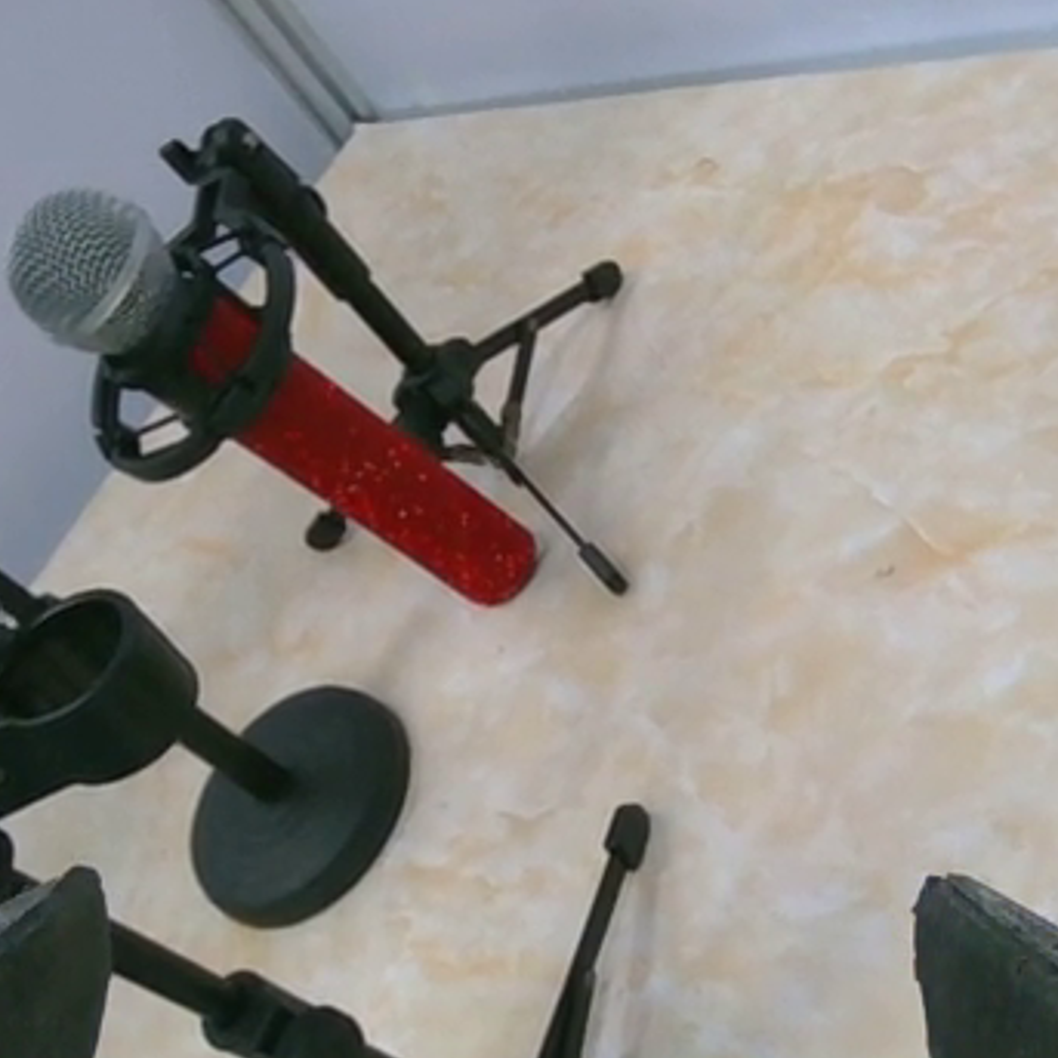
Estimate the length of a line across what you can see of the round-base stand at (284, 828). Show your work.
Real size: about 10.7 cm
Opposite edges: (225, 910), (378, 701)
Size in the image = sqrt((378 - 225)^2 + (910 - 701)^2) = 259 px
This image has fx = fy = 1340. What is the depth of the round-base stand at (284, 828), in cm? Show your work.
Depth = focal length * real size / size in the image = 1340 * 10.7 / 259 = 55.4 cm
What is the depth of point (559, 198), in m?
0.717
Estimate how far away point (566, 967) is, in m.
0.460
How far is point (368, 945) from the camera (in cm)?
51.5
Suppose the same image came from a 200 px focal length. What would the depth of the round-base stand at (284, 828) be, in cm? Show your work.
Depth = focal length * real size / size in the image = 200 * 10.7 / 259 = 8.3 cm
